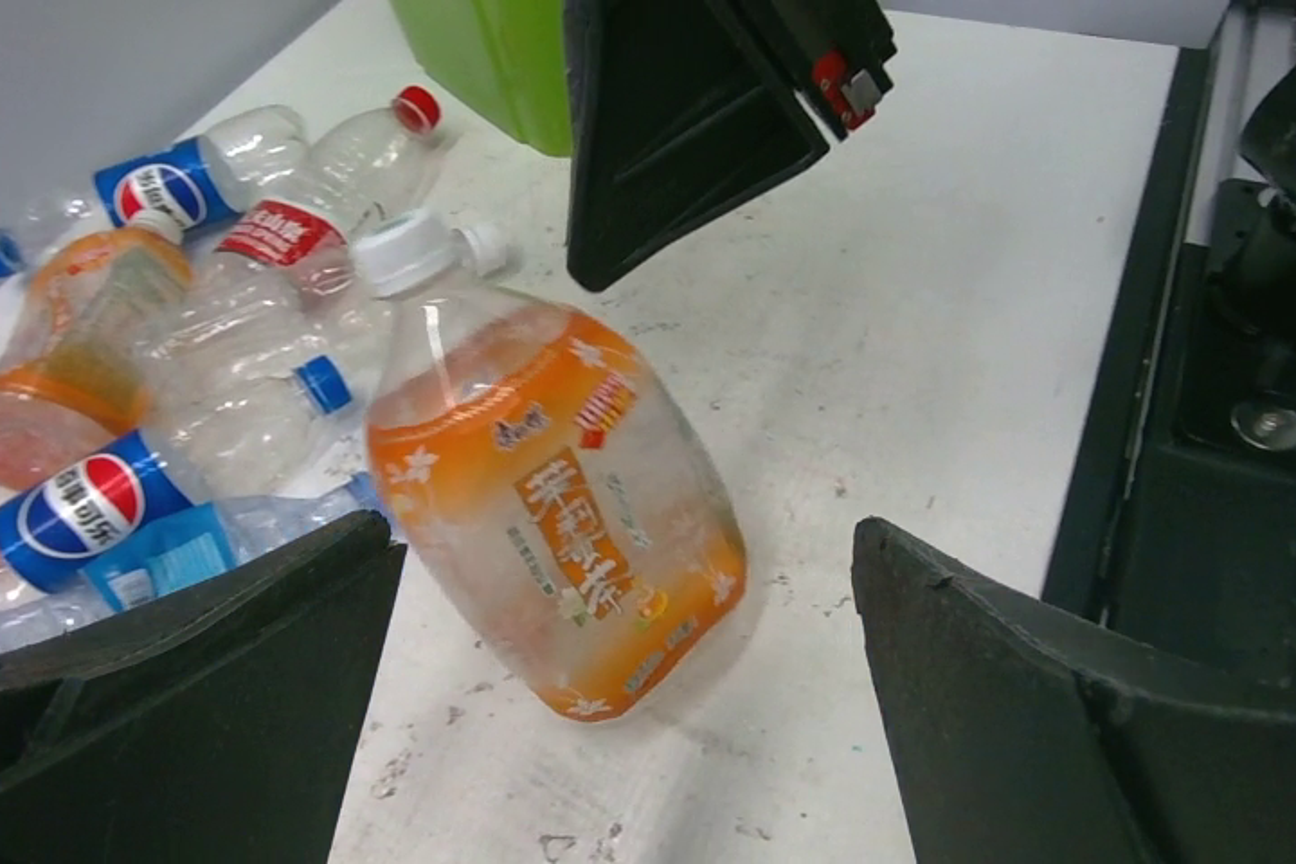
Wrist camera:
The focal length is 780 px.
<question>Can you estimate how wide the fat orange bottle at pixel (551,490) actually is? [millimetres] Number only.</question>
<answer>96</answer>
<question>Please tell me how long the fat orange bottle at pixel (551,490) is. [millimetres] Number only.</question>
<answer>185</answer>
